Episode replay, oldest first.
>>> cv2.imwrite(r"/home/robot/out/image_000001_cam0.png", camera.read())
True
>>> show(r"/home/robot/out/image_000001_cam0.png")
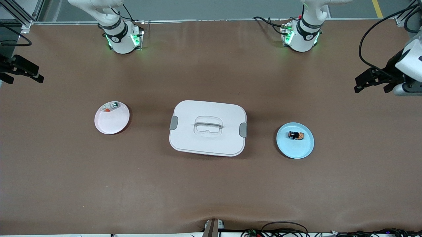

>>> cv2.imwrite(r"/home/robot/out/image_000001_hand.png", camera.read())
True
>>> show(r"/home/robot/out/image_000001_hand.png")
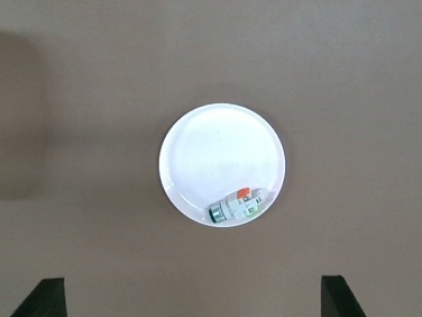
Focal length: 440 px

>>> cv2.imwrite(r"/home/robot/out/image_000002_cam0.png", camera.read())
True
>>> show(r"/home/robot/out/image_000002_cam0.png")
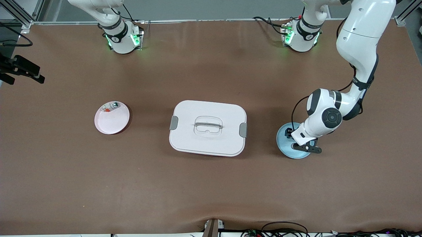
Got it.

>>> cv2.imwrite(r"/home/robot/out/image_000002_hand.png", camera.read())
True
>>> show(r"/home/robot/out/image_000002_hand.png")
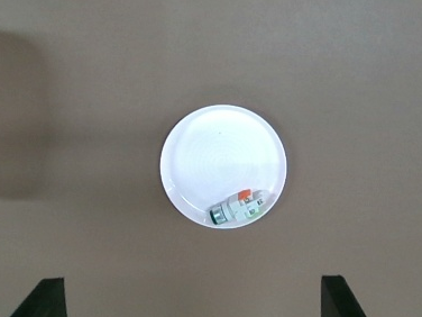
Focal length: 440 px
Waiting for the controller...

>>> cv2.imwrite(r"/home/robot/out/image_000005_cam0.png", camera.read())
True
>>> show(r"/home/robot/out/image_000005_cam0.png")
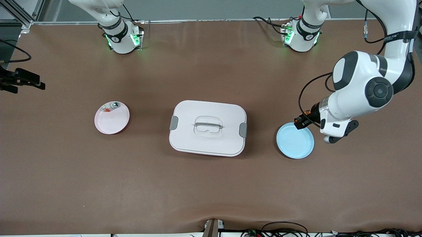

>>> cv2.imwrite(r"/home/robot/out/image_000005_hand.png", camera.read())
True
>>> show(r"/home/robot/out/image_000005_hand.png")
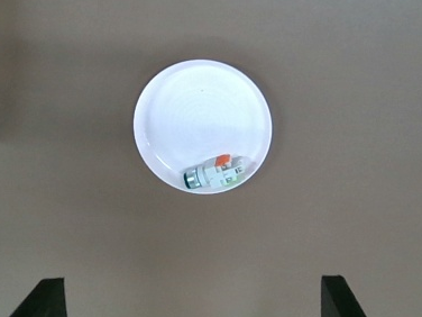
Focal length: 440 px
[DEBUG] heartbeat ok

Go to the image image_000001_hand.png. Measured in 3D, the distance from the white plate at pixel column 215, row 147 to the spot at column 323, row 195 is 17.8 cm.
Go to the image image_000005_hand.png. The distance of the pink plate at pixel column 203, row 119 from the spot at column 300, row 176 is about 15.4 cm.
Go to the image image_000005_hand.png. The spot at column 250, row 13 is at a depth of 53.6 cm.
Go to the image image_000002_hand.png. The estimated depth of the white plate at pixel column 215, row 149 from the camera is 64.1 cm.
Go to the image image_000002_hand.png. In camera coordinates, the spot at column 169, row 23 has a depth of 61.7 cm.
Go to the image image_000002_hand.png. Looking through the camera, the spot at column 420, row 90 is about 60.9 cm away.
